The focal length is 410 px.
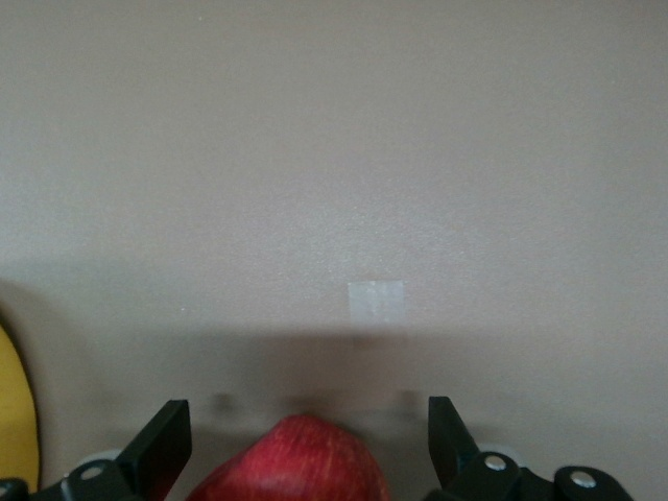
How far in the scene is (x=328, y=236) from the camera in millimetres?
177

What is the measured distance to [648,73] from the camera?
0.598ft

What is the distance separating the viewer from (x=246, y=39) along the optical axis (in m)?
0.188

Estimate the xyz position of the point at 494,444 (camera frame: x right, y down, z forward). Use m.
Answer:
(0.065, 0.078, 0.166)

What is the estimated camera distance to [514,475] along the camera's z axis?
0.099 m

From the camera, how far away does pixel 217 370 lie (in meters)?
0.172

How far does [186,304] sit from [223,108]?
0.090 meters

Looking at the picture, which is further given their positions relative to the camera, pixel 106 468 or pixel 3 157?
pixel 3 157

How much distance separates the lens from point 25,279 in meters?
0.178

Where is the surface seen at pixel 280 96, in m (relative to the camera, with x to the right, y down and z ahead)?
(-0.026, -0.073, 0.185)

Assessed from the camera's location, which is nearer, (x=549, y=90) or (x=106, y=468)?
(x=106, y=468)

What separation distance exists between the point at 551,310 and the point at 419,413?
0.235 feet

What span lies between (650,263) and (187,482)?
218 millimetres

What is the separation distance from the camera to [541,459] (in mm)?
165

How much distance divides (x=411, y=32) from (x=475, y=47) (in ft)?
0.099

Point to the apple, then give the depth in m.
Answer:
(297, 464), 0.131 m

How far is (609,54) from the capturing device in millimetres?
183
